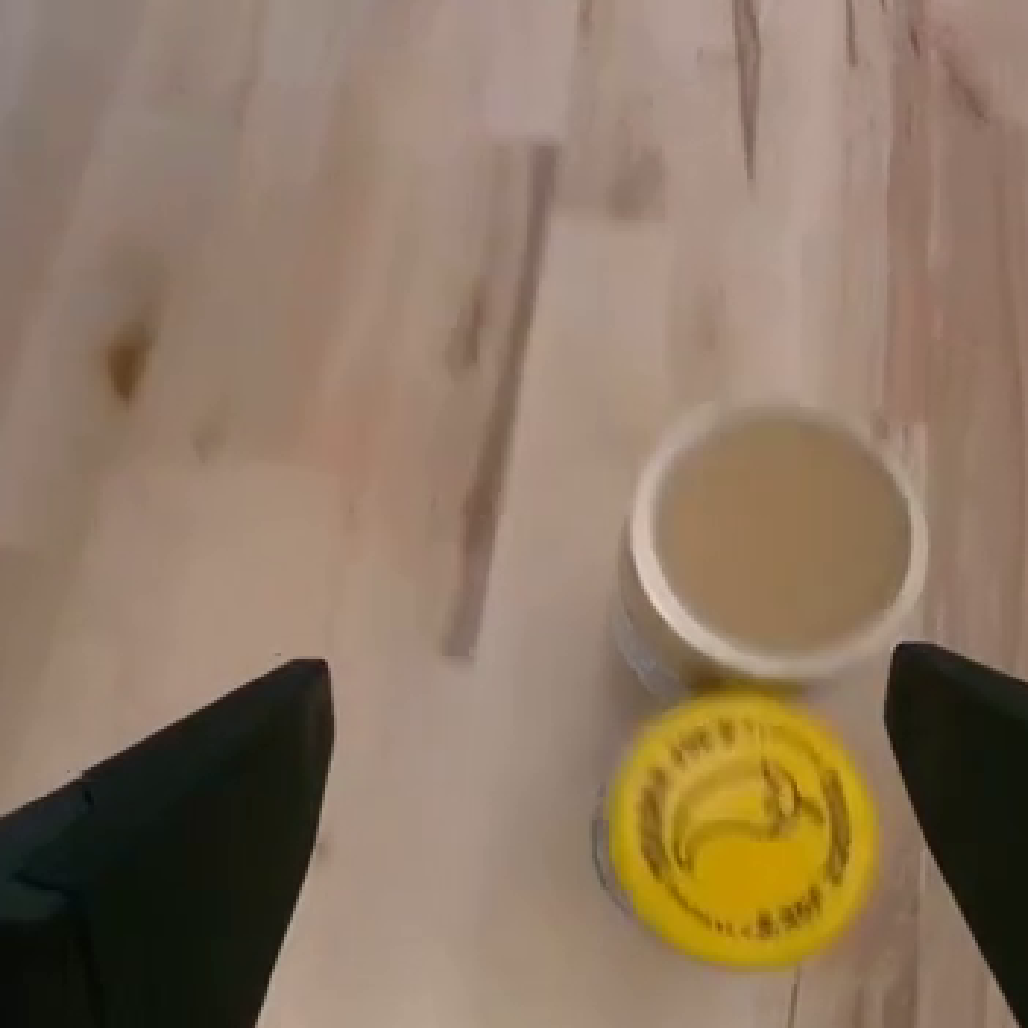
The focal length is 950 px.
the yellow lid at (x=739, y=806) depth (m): 0.171
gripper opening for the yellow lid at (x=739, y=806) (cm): 4.8
